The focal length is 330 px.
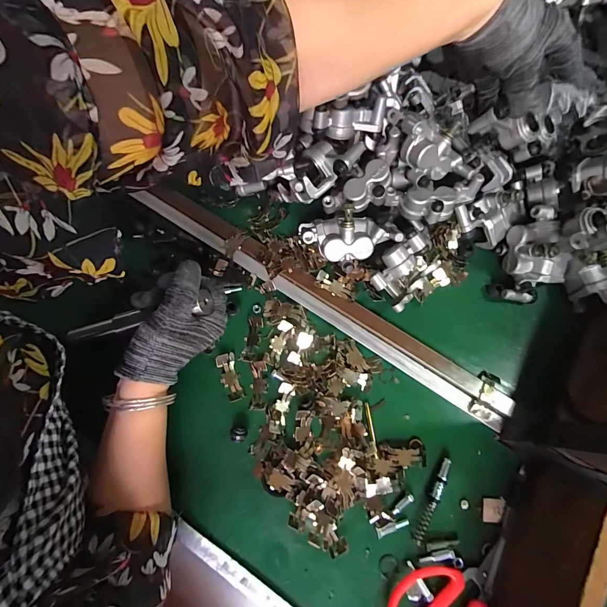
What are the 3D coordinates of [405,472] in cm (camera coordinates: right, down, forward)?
(10.7, 17.7, 35.0)

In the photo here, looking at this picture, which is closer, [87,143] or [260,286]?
[87,143]

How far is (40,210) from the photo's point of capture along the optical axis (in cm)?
16.8

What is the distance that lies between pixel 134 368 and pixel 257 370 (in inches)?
5.11

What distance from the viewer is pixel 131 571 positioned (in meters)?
0.268

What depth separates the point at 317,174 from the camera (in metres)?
0.390

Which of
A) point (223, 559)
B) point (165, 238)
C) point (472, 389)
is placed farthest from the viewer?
point (165, 238)

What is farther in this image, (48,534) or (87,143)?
(48,534)

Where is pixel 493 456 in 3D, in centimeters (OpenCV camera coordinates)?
(20.6, 16.6, 36.0)

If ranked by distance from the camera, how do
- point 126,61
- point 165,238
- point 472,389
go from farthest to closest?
point 165,238
point 472,389
point 126,61

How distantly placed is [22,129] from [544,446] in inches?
16.80

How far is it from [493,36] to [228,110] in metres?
0.237

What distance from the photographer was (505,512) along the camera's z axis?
0.342 meters

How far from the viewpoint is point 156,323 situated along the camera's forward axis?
28.4cm

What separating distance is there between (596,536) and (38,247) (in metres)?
0.430

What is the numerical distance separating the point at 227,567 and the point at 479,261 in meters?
0.451

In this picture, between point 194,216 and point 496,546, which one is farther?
point 194,216

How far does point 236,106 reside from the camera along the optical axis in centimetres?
21.4

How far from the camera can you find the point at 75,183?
17.8 centimetres

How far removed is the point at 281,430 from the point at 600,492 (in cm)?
28.3

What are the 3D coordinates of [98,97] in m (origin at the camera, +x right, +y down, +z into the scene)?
(-0.099, -0.099, 0.162)

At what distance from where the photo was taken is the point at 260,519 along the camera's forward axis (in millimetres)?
336

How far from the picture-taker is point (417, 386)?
38.3 cm
